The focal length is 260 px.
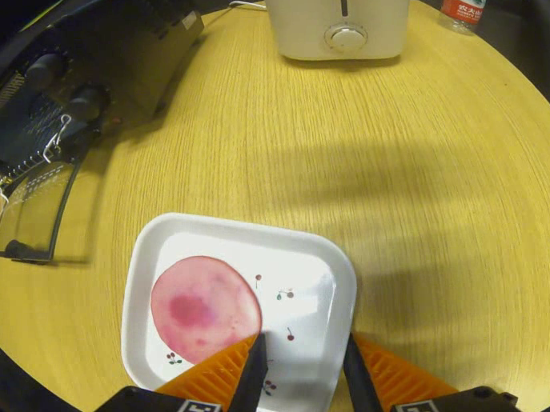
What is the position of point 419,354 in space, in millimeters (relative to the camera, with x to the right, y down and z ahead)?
(80, 96, 105)

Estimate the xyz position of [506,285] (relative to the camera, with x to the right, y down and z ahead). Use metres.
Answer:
(0.151, 0.056, 0.109)

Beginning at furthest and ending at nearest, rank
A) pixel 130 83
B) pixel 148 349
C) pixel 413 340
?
1. pixel 130 83
2. pixel 148 349
3. pixel 413 340

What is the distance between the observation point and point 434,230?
13.8cm

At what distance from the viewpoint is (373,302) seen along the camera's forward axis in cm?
12.7

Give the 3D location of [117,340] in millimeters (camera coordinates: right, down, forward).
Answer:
(-129, 111, 144)

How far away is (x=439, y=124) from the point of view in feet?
0.555

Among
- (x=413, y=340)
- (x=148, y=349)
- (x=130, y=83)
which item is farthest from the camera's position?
(x=130, y=83)

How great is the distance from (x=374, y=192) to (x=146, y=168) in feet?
0.617

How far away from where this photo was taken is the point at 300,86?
8.27 inches

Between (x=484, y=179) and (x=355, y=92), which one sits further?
(x=355, y=92)

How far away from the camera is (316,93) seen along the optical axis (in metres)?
0.203

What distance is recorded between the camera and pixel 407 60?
206 millimetres

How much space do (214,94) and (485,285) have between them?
0.956 ft

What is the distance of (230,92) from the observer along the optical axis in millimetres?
225

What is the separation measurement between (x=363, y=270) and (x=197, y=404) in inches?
4.63

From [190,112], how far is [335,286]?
0.217m

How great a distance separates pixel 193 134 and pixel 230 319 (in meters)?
0.172

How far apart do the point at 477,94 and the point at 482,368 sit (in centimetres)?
27.9

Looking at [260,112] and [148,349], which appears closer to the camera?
[148,349]

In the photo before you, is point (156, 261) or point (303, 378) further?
point (156, 261)

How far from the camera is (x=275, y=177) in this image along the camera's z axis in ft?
0.576

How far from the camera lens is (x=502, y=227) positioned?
12.7 cm
